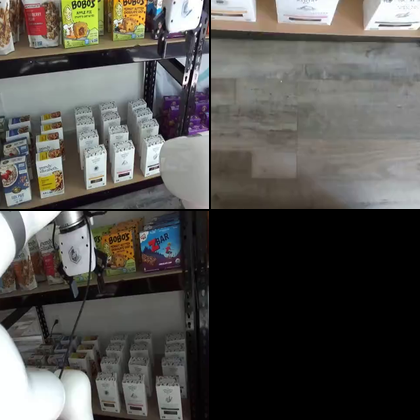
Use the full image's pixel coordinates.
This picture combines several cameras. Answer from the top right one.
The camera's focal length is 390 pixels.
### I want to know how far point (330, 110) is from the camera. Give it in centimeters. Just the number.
95

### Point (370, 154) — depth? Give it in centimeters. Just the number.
95

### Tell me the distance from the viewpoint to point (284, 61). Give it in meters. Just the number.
0.96

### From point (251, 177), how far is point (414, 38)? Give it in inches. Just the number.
20

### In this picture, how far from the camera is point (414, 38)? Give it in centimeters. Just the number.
94

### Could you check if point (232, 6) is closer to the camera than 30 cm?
No.

